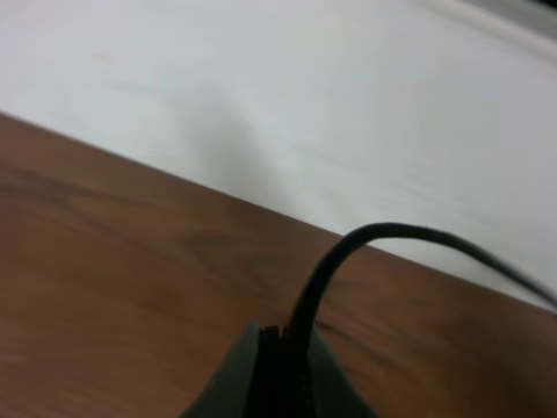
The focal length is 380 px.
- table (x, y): 44,256
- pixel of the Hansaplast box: Not in this picture
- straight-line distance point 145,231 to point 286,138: 9.1 inches
